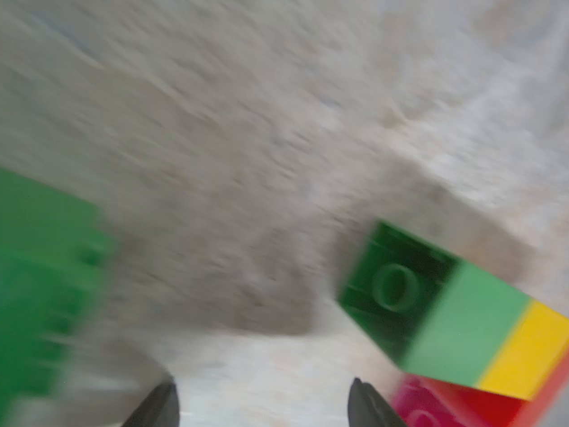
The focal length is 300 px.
How far to go forward till I'm level with the yellow brick at column 539, row 341? -> About 1.1 cm, forward only.
Estimate the sideways and vertical offset of the yellow brick at column 539, row 341 from the gripper's line of sight. -> Correction is 9.2 cm right and 1.0 cm up.
Work out how far the gripper fingertips are from the green brick at column 443, row 335. -> Something like 5.5 cm.
